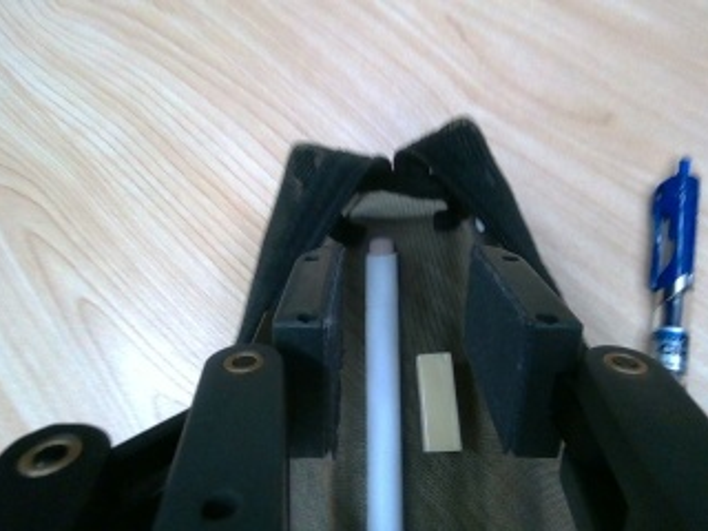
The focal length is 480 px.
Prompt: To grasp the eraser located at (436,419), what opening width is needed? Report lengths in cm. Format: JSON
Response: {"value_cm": 1.2}

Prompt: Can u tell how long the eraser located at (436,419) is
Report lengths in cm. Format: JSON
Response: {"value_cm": 3.1}

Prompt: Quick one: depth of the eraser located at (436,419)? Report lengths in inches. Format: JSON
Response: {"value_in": 6.3}

